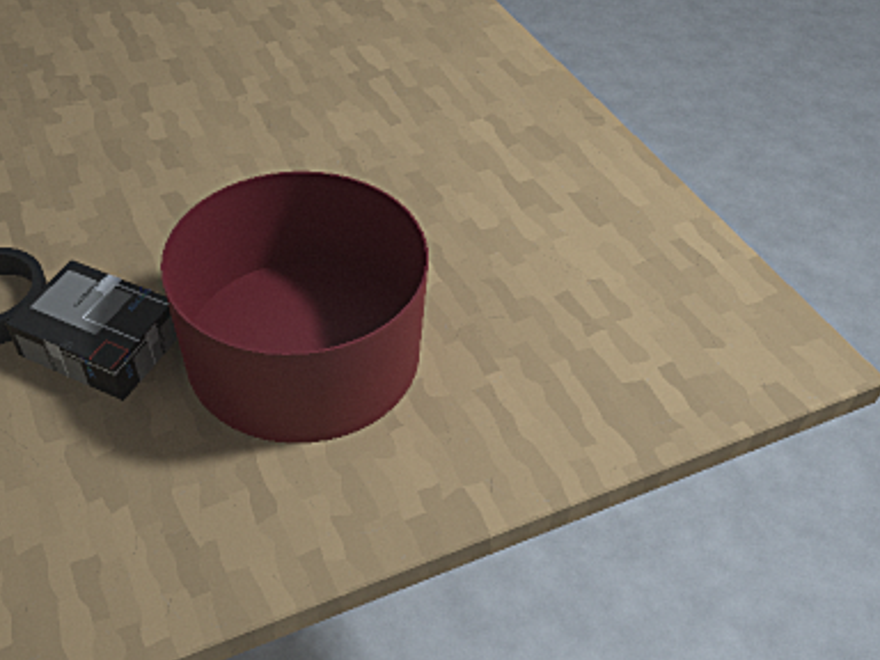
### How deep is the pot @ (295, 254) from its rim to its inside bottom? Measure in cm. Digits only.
9.4

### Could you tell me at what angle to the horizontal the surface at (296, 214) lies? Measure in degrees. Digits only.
89

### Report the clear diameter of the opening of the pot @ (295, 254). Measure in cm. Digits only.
18.9

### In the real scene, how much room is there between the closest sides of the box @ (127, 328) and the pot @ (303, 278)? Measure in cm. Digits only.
0.6

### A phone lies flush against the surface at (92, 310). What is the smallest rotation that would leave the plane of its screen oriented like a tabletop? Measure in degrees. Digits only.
0

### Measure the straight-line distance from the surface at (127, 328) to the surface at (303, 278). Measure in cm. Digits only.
15.9

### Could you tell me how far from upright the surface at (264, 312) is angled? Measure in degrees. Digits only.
90

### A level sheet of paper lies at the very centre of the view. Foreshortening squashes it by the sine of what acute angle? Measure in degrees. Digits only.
47

